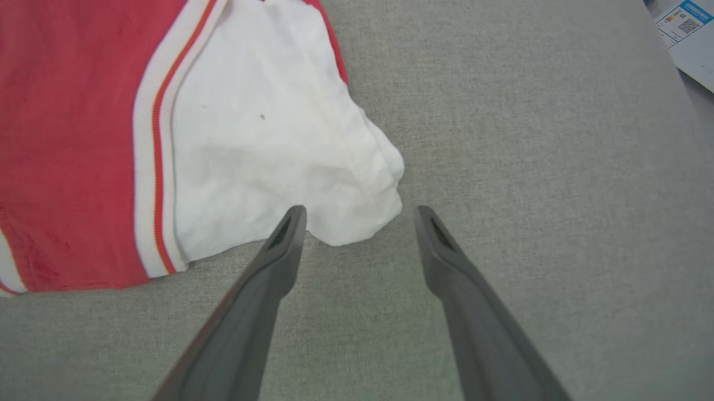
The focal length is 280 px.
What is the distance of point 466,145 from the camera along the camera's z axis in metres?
0.15

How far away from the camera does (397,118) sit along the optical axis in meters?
0.16

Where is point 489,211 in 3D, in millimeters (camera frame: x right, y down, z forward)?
(74, 8, 150)

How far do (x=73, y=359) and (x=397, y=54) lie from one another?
0.24m

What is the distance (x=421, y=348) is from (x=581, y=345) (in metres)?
0.09

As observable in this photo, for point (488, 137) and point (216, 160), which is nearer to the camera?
point (216, 160)

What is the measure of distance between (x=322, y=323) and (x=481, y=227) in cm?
9.9

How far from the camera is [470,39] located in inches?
6.82

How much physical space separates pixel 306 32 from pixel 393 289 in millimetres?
136

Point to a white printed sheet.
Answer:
[691, 39]

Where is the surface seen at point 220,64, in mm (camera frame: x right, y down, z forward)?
(-64, -64, 129)

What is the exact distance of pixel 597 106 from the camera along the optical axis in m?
0.17

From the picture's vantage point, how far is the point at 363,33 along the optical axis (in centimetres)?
16.8

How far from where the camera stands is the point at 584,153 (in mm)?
160

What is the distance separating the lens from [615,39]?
18.5cm

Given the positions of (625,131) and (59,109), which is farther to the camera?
(625,131)

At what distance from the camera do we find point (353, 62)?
0.16 metres
